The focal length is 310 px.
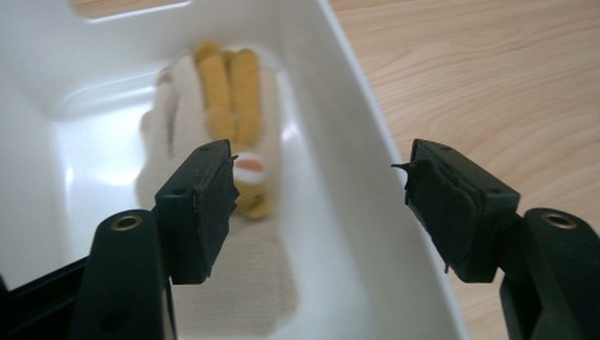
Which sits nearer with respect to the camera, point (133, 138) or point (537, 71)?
point (133, 138)

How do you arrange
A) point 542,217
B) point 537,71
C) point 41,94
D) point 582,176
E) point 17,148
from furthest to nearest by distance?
point 537,71, point 582,176, point 41,94, point 17,148, point 542,217

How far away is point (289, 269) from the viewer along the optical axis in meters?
0.220

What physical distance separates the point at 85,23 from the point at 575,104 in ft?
1.385

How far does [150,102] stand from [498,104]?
30.3 centimetres

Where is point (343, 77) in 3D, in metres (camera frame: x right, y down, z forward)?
(0.036, -0.075, 0.248)

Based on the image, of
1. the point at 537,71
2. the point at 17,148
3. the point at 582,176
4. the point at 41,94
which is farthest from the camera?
the point at 537,71

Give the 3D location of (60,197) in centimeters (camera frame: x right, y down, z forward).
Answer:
(-17.7, 2.1, 22.5)

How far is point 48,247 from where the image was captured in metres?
0.208

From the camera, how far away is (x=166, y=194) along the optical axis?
0.238 ft

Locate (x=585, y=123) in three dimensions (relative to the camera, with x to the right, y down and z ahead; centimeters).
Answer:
(26.1, -4.1, 27.7)

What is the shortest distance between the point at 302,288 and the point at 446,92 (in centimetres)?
20.5

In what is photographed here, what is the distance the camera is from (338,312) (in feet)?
0.702

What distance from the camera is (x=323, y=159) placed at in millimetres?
246

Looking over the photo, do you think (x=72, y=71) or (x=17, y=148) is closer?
(x=17, y=148)

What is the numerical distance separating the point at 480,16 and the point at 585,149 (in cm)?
15.7

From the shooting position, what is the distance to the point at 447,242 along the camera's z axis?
0.270 feet

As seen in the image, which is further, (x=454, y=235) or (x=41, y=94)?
(x=41, y=94)

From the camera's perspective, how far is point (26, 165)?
0.705ft

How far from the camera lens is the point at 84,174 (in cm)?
23.2

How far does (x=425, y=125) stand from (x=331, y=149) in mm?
84

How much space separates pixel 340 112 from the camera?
0.248m

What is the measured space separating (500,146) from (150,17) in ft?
0.995
